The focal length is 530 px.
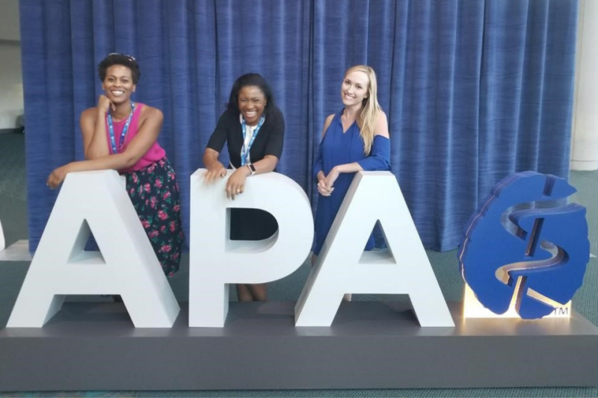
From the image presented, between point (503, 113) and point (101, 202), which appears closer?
point (101, 202)

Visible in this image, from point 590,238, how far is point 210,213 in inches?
132

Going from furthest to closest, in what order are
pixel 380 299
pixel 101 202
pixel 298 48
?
pixel 298 48 > pixel 380 299 > pixel 101 202

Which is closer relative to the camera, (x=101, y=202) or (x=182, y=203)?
(x=101, y=202)

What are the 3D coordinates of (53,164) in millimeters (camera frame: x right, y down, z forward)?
(-1614, -226, 3514)

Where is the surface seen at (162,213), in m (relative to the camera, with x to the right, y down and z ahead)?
(-0.55, 0.06, 2.15)

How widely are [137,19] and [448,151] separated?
2185mm

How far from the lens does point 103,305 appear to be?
2.00 m

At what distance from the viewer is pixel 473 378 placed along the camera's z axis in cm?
179

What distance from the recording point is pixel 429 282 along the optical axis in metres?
1.80

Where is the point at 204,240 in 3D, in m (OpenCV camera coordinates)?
(-0.31, 0.14, 1.76)

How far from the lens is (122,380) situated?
1.75 m

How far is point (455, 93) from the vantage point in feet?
11.8

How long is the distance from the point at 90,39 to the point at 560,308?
3.03 metres

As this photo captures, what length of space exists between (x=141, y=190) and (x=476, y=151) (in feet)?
7.75

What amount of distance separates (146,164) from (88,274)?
1.71 ft

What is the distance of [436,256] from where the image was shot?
141 inches

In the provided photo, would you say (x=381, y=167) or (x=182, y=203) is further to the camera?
(x=182, y=203)

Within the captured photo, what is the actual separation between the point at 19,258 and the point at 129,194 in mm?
1813

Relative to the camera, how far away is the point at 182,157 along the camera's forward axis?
137 inches

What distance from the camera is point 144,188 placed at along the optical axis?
2107 mm

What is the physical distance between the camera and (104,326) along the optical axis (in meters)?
1.80

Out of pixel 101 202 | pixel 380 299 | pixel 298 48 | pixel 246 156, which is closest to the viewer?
pixel 101 202
